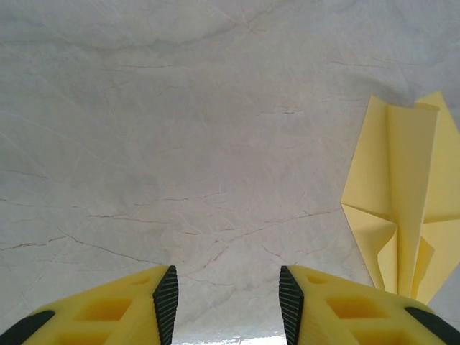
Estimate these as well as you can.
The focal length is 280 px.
Q: would 8.1cm of forward travel leave the gripper short of the paper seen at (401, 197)
A: Yes.
Q: Does the paper lie left or right of the jaws?
A: Right.
